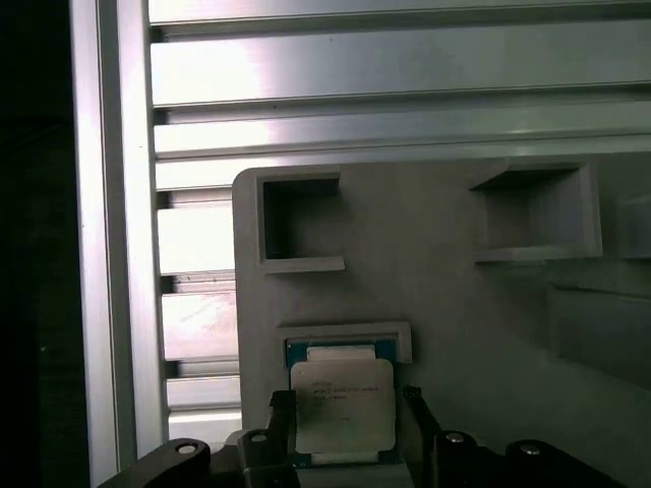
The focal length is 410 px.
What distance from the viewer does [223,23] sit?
0.631ft

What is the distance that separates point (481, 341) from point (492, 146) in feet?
0.30

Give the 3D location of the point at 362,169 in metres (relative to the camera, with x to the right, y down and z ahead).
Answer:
(0.018, -0.036, 0.185)

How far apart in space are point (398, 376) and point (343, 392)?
0.103 feet

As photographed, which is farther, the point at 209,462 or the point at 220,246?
the point at 220,246

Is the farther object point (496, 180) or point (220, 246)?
point (220, 246)

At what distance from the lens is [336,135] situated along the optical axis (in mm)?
192

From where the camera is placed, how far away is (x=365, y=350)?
0.17 meters

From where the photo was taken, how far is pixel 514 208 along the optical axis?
183mm

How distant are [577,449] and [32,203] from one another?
46.87 inches

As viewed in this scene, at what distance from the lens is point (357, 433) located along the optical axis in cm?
16.2

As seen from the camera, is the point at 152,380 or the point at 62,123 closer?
the point at 152,380

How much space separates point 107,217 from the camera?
0.19 m

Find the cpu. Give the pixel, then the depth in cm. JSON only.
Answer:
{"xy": [344, 407], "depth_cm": 16.1}

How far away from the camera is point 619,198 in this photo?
18.5 centimetres

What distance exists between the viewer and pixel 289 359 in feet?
0.55

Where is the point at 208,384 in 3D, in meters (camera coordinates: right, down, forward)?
(-0.054, 0.064, 0.188)

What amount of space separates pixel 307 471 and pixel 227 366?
5.8 cm
